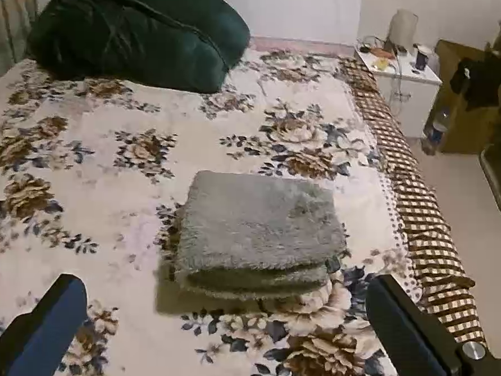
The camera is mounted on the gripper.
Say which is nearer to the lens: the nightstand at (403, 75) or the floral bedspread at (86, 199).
The floral bedspread.

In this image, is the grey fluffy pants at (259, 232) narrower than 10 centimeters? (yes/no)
No.

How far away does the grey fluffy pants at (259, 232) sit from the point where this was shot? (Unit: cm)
About 58.8 centimeters.

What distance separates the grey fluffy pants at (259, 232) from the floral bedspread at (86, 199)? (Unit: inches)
About 18.6 inches.

